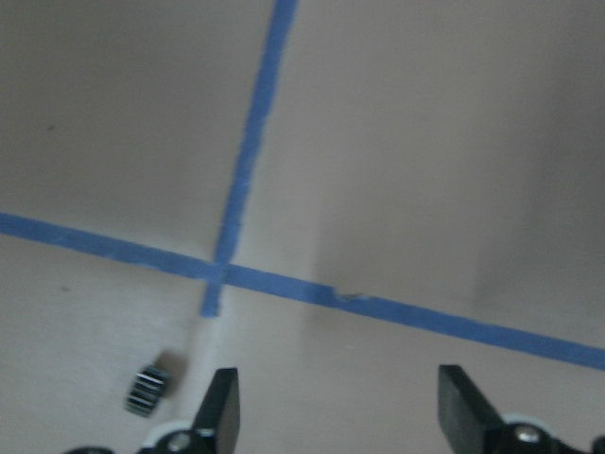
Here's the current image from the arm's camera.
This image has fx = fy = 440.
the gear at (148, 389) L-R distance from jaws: 3.4 in left.
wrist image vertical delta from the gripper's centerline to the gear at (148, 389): 1.0 in down.
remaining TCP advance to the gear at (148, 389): 1.8 in.
